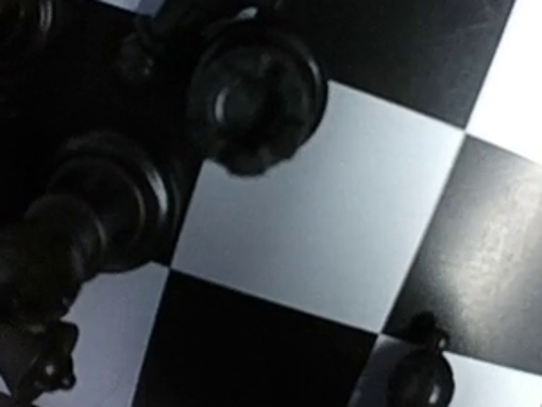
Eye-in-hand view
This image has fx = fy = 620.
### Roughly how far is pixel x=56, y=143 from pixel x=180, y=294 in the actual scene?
Around 2.7 centimeters, point to point.

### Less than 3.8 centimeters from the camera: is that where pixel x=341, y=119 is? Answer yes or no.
no

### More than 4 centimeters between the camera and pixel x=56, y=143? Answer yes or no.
yes

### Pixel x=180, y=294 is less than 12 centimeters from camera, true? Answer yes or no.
yes

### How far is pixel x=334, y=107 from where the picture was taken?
Roughly 7.9 centimeters from the viewpoint.

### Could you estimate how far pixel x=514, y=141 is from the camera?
Close to 8.0 centimeters.

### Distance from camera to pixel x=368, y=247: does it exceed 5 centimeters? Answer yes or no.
yes

